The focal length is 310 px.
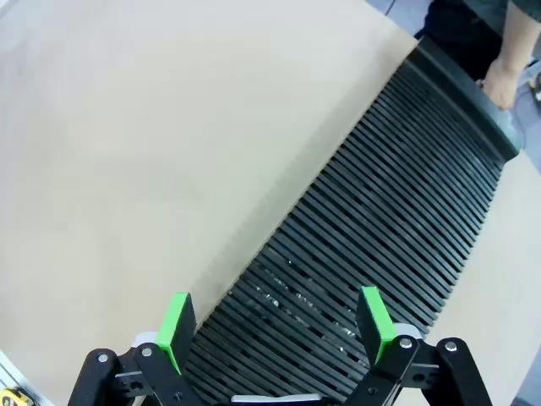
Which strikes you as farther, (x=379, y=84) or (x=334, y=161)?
(x=379, y=84)

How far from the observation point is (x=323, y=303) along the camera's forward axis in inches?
9.15

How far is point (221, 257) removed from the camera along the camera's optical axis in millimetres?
247

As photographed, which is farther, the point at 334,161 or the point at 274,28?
the point at 274,28

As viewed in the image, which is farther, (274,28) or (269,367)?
(274,28)

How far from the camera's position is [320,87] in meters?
0.29

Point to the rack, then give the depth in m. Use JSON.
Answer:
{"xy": [380, 221], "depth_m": 0.252}

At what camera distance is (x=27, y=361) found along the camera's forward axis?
0.658ft

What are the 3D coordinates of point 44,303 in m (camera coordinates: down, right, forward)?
(0.086, -0.208, 0.215)

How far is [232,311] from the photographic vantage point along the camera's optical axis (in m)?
0.22

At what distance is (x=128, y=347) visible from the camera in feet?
0.73

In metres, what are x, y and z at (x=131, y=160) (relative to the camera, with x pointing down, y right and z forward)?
(-0.044, -0.124, 0.250)

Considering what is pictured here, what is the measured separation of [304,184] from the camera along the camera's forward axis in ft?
0.88

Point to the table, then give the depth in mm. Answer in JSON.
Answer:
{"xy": [128, 126], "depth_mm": 254}

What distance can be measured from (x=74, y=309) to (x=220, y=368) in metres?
0.14

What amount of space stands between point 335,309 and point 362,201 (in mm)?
93

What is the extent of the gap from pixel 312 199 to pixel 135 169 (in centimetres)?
15.5

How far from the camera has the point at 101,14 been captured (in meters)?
0.27

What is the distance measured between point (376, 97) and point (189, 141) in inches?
7.14
